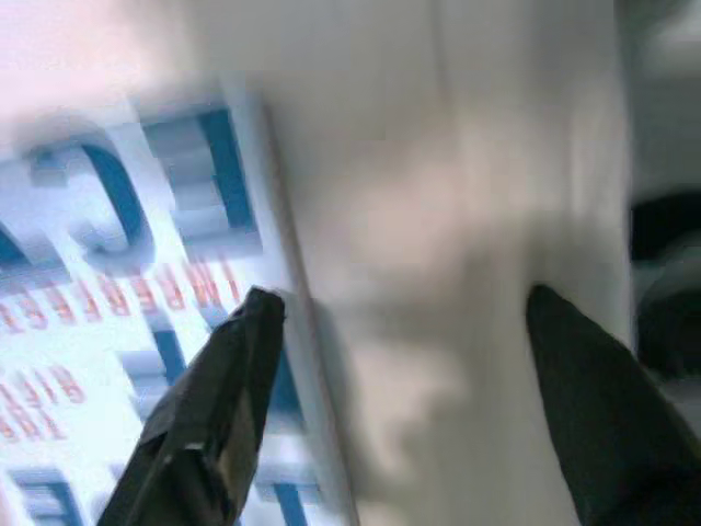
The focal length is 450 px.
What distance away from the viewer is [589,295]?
0.102 meters

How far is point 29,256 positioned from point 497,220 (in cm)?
10.8

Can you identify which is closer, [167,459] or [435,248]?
[167,459]

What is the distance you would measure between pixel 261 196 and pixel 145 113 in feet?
0.098

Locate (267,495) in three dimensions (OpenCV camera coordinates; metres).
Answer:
(-0.026, 0.069, 0.134)

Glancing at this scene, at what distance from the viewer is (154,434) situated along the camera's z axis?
0.066 m

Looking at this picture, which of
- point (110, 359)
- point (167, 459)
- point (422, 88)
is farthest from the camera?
point (110, 359)

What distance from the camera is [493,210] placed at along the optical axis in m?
0.096

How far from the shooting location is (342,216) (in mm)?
100

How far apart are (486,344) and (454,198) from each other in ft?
0.119

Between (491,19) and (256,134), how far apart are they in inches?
1.99

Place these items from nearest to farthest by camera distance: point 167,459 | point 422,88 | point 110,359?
point 167,459 → point 422,88 → point 110,359

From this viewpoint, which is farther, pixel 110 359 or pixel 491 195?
pixel 110 359

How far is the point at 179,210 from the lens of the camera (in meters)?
0.098

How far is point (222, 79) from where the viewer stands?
3.57 inches

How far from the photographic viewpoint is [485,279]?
0.102 metres

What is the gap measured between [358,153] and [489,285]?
0.136 ft

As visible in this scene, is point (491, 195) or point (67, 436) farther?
point (67, 436)

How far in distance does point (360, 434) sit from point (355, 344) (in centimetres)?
2.8

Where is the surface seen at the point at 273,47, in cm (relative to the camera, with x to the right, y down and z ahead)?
(-1.7, -4.5, 9.3)

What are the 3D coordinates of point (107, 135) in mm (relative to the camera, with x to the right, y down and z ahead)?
(-53, -28, 97)

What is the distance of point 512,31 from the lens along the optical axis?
8.5 cm

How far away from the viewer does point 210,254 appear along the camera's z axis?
103mm
